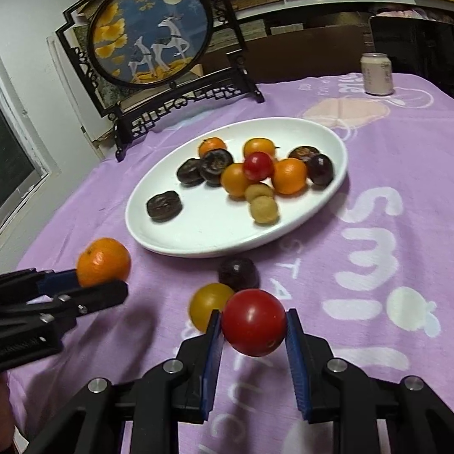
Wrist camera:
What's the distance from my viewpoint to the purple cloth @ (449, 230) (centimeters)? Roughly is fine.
That's 17 centimeters.

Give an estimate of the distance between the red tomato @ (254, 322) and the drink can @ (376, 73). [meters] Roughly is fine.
My estimate is 0.53 meters.

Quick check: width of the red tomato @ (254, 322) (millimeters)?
I'd say 31 millimeters.

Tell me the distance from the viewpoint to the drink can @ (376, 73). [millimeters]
Roughly 379 millimeters.

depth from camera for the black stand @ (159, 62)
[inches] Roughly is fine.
Approximately 18 inches.

